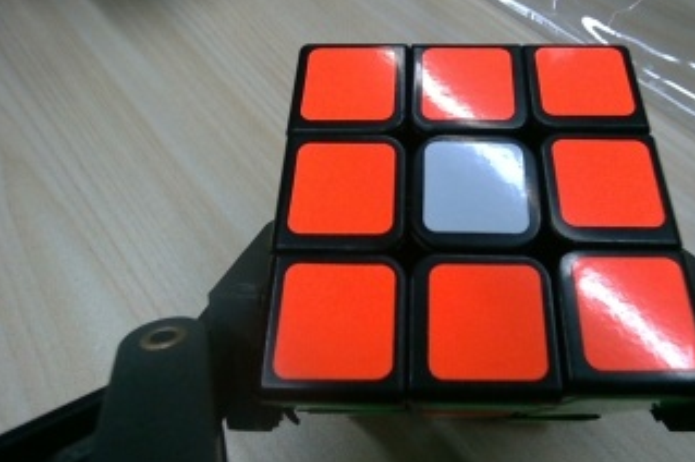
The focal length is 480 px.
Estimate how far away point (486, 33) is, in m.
0.168
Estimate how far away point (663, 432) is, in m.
0.109
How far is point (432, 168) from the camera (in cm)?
7.2
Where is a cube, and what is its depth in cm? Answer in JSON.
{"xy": [473, 221], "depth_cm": 6.8}
